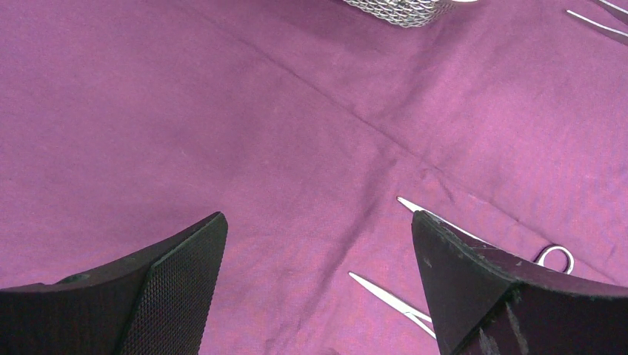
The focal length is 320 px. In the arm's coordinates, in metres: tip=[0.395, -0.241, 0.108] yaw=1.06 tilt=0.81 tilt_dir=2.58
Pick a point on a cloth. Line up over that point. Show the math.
Cloth: at (282, 111)
Spot straight below the gripper: (312, 196)
Error right in the image ≈ -0.021 m
Error up in the image ≈ 0.060 m
Image right, in the arm's axes = (cos(yaw), sin(yaw)) = (cos(1.06), sin(1.06)) = (0.489, 0.872)
Image up, in the arm's axes = (-sin(yaw), cos(yaw)) = (-0.872, 0.489)
Move = error right × image right + error up × image up = -0.021 × (0.489, 0.872) + 0.060 × (-0.872, 0.489) = (-0.063, 0.011) m
New position = tip + move = (0.395, -0.241) + (-0.063, 0.011) = (0.332, -0.230) m
Distance to move = √((-0.063)² + 0.011²) = 0.064 m
Lined up before the move (within 0.02 m)? 0.064 ≥ 0.02, so no
